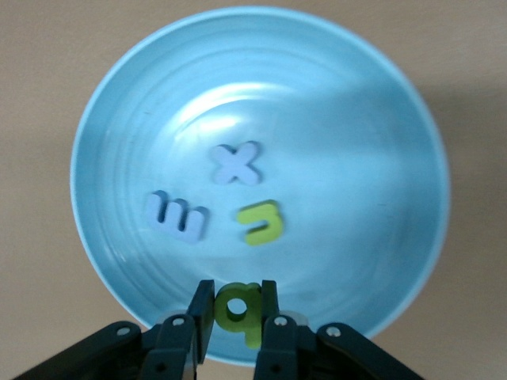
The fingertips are 1.6 inches off the table.
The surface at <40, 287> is 0.0 inches above the table.
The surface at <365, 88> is 0.6 inches above the table.
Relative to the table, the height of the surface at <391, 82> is 1.0 inches.
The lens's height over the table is 7.0 inches.
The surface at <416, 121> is 1.0 inches above the table.
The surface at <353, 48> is 1.1 inches above the table.
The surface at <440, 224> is 1.2 inches above the table.
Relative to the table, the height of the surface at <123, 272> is 0.7 inches.
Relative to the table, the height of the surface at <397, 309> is 1.2 inches.
